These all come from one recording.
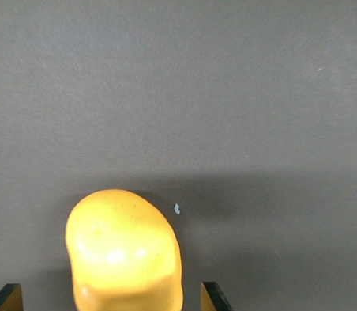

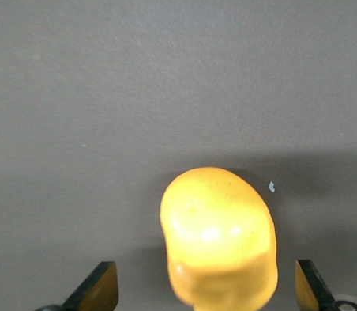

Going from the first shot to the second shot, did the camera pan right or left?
left
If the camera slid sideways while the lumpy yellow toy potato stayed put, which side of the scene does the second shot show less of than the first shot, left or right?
right
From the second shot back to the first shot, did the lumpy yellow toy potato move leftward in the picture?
yes
